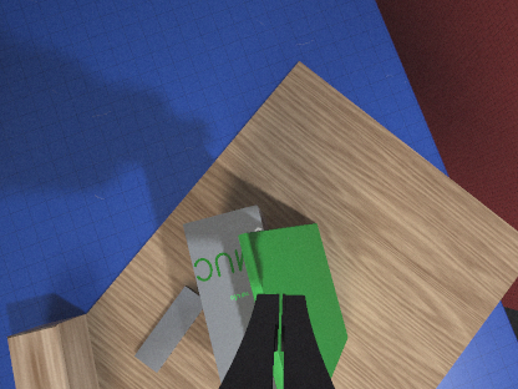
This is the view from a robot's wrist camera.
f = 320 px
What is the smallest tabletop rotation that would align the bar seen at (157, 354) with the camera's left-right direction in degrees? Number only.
54

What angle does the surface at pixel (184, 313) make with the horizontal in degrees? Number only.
0

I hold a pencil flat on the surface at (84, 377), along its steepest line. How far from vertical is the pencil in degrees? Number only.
0

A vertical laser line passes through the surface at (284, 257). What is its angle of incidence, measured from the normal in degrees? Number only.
69

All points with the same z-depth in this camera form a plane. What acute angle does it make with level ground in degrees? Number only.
9

